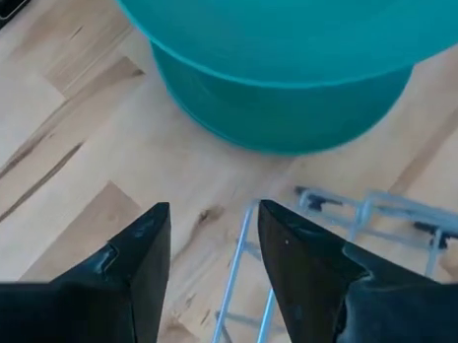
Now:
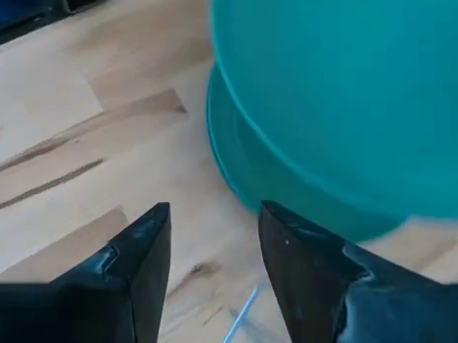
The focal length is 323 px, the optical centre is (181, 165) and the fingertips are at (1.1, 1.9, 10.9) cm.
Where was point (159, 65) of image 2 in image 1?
[102, 38]
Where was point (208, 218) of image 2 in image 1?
[197, 166]
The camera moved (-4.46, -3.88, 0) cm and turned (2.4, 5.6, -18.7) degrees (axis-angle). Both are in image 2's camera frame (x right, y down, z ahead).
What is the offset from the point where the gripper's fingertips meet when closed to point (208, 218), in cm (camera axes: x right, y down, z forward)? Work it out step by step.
Same point in image 1: (197, 166)
Lens distortion: small
With the camera's turn undone = (197, 166) rotated by (-2.4, -5.6, 18.7) degrees = (163, 179)
Shift in x = 163 - 208 = -45 px
Pixels from centre = 163 - 181 = -18 px
Depth = (focal length * move right - pixels from centre * move ahead) / shift = (323 * (-4.46) - (-18) * 0) / (-45) = (-1440.58 - 0) / (-45) = -1440.58 / (-45) = 32.0 cm
Right of the camera = (x - centre x) * depth / focal length = (208 - 181) * 32.0 / 323 = 2.7 cm
Down from the camera = (y - centre y) * depth / focal length = (218 - 165) * 32.0 / 323 = 5.3 cm
Offset = (right, down, depth) - fingertips = (2.7, 5.3, 32.0) - (1.1, 1.9, 10.9) = (1.6, 3.4, 21.1) cm
If I closed now, would that point be between the fingertips? no
